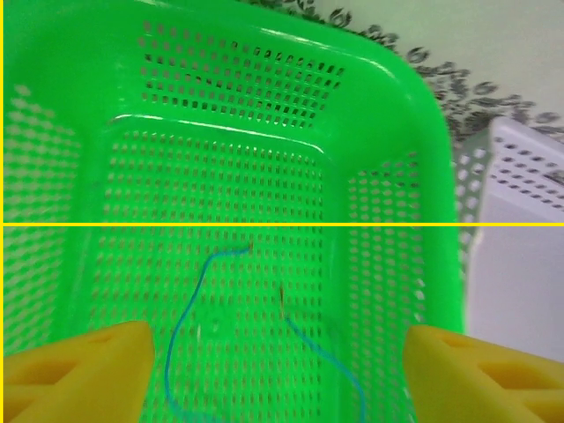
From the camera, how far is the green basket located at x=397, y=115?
0.239 m.

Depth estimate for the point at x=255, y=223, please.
0.273 m.

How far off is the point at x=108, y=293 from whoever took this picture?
0.235 m.

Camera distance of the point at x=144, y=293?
0.241 m.

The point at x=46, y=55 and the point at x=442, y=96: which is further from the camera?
The point at x=442, y=96.

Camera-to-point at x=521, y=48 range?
0.210 m.

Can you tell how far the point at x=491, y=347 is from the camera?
0.077 m.

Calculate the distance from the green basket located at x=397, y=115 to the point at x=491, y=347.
0.192 m.

